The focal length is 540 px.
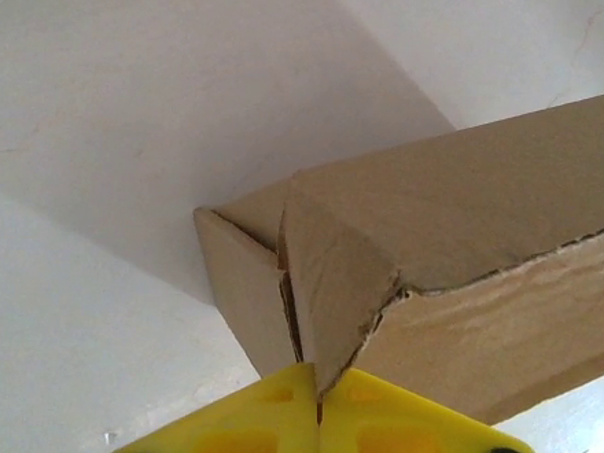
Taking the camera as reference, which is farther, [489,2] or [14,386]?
[489,2]

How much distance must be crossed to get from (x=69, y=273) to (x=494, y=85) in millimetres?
237

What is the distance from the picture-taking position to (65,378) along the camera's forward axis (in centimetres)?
24.3

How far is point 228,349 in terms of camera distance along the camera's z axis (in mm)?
266

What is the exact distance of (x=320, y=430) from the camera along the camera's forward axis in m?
0.071

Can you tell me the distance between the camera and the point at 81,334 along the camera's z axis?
24.3 centimetres

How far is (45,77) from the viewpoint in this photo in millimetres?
222

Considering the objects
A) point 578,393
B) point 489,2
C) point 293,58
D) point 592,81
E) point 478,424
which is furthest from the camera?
point 578,393

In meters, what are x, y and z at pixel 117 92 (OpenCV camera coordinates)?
(-0.080, -0.058, 0.232)

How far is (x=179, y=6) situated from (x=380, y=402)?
20.9 centimetres

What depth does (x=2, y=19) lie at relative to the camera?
0.214 m

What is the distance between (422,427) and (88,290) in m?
0.202

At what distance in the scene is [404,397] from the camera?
7.9 centimetres

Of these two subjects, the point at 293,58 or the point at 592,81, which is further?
the point at 592,81

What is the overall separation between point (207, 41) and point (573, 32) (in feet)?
0.699

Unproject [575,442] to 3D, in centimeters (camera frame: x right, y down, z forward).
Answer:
(17.7, 13.9, 35.1)

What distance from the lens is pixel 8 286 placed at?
23.1cm

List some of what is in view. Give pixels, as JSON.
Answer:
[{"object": "paper box", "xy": [332, 291]}]
